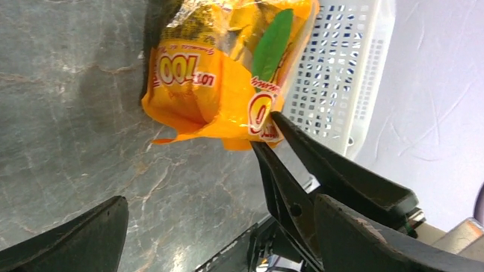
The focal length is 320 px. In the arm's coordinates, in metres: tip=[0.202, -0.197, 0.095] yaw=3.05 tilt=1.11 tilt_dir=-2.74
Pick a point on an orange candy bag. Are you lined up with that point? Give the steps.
Orange candy bag: pixel (237, 31)
Spot straight below the gripper: (87, 160)
Error right in the picture ≈ 0.084 m
Error up in the picture ≈ 0.067 m
Picture right, in the arm's axes = (cos(yaw), sin(yaw)) = (cos(3.05), sin(3.05)) = (-0.996, 0.091)
Picture up, in the arm's axes = (-sin(yaw), cos(yaw)) = (-0.091, -0.996)
Move = error right · picture right + error up · picture up = 0.084 · (-0.996, 0.091) + 0.067 · (-0.091, -0.996) = (-0.090, -0.059) m
Goal = tip + move = (0.202, -0.197) + (-0.090, -0.059) = (0.112, -0.256) m
Distance to move = √((-0.090)² + (-0.059)²) = 0.108 m
Lined up (within 0.02 m)? 0.108 ≥ 0.02, so no
